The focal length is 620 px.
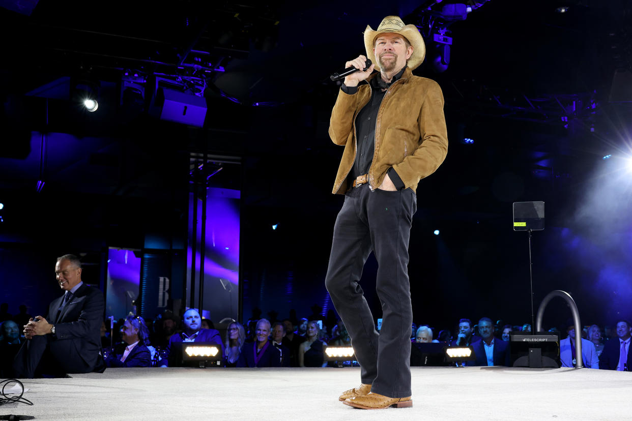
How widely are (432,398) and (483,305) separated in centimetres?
1419

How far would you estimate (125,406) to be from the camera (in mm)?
2213

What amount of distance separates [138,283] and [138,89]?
668cm

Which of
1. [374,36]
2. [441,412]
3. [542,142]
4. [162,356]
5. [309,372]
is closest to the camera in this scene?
[441,412]

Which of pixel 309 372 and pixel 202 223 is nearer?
pixel 309 372

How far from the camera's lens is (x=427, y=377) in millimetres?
3850

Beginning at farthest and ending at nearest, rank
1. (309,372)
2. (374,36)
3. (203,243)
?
(203,243), (309,372), (374,36)

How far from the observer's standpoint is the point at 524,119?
10.5m

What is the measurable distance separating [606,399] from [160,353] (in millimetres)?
6053

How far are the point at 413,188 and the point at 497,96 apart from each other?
27.3 feet

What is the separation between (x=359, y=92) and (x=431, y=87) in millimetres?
291

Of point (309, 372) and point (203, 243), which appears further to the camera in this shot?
point (203, 243)

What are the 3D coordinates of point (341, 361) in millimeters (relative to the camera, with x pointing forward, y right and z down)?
(5395, 220, 1320)

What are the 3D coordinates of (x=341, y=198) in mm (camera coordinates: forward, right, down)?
(12812, 534, -259)

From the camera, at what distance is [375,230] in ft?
7.28

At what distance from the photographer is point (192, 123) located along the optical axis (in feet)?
27.8

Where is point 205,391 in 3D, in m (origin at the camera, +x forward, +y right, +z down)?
(2.84, -0.51, 0.83)

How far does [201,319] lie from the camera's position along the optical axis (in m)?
8.07

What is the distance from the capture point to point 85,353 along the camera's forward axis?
4.02 metres

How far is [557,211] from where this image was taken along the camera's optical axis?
13.4 metres

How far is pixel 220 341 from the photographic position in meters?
7.05

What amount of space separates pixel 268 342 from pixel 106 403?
4.93 meters

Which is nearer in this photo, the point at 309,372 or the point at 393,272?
the point at 393,272
